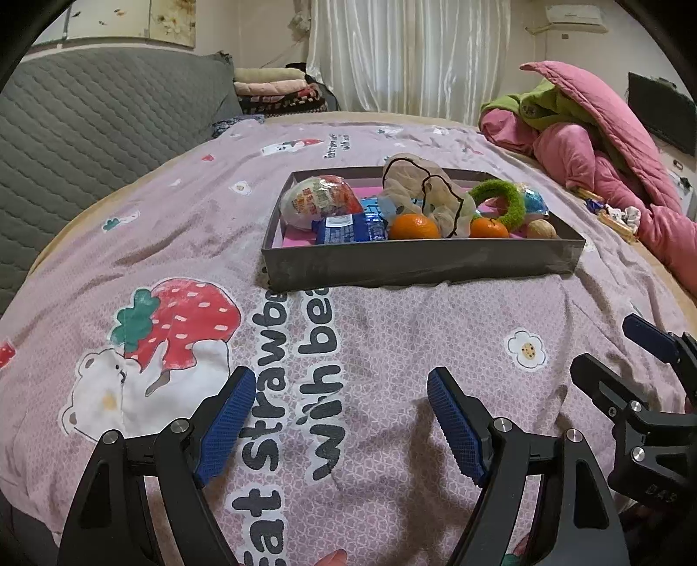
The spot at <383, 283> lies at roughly 0.193 m from the camera.
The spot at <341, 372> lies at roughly 0.143 m from the camera.
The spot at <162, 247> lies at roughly 0.254 m from the camera.
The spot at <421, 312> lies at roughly 0.173 m from the camera.
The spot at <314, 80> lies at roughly 1.898 m from the camera.
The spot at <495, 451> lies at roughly 0.061 m from the camera.
